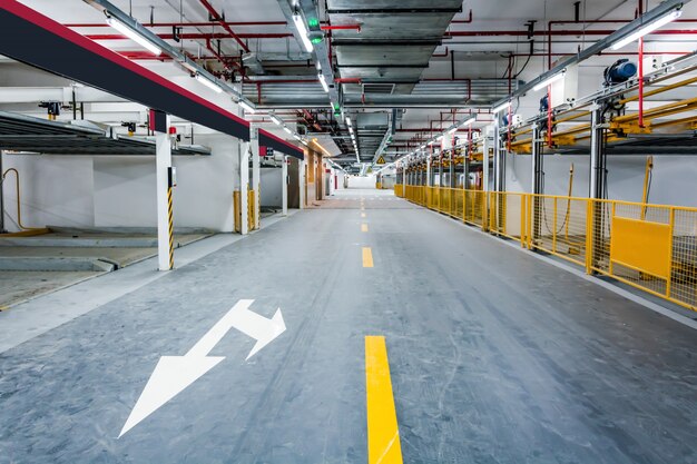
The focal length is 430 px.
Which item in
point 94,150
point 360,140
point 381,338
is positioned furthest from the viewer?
point 360,140

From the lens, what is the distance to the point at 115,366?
3945 mm

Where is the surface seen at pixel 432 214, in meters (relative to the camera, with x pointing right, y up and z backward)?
(4.33, 0.92, -22.31)

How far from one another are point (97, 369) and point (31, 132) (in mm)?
7423

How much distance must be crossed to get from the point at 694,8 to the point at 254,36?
11.2m

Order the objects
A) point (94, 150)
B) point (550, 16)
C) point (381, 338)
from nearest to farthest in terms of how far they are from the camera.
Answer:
point (381, 338) < point (550, 16) < point (94, 150)

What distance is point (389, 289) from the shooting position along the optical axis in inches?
265

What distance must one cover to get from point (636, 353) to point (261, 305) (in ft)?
14.2

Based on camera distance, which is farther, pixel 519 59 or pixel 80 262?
pixel 519 59

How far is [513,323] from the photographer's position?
5.14 metres

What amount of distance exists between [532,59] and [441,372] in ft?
45.6

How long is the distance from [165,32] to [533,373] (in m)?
13.2

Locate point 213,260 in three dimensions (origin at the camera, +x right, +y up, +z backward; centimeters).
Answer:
(-291, -62, -930)

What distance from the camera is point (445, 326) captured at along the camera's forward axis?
5.02m

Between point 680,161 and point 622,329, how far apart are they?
1266 cm

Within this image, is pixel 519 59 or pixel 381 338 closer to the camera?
pixel 381 338

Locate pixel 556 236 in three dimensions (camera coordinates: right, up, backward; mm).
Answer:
(4639, -100, -9680)

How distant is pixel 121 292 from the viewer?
22.0 ft

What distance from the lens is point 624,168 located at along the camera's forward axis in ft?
47.9

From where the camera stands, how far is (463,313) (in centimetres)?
553

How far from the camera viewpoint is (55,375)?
3.77 meters

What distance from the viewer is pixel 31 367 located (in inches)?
154

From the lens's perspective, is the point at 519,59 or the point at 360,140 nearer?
the point at 519,59
